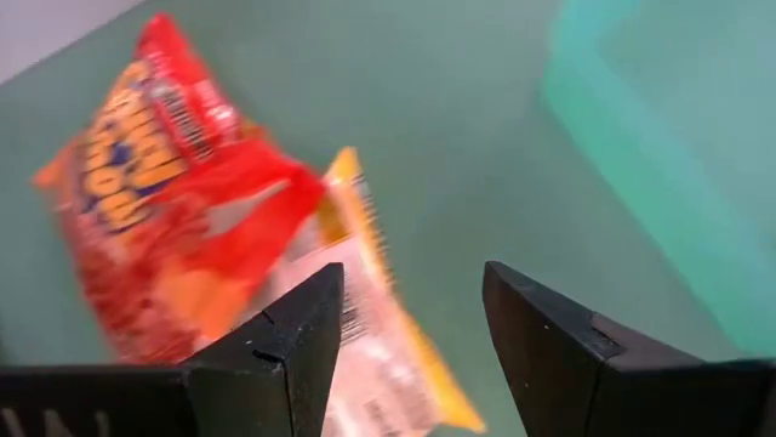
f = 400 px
Homework: given the wrist camera view, must the robot's hand move up or down to point directly at the teal bin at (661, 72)? Use a full sentence.
Seen from the hand camera, aiming at the teal bin calls for a shift up.
How far must I push the gripper forward so the fingertips line up with the teal bin? Report lengths in millimetres. A rough figure will do. Use a full sentence.
The remaining forward travel before the fingers are even with the teal bin is 111 mm.
Distance and direction, both horizontal and vertical, from the gripper's aim to the packet at (182, 198)? Report lengths in millimetres. A rough figure will do. Use a full sentence.
The in-plane displacement between the gripper axis and the packet at (182, 198) amounts to 91 mm left and 9 mm up.
Would the packet at (182, 198) remain out ahead of the end effector after it moves 30 mm forward? Yes or no?
Yes.
Lateral shift needed to align the end effector with the teal bin? Report lengths in millimetres. A rough figure will do. Use a full sentence.
Seen from the wrist camera, the teal bin is offset from the fingertips by 126 mm right.
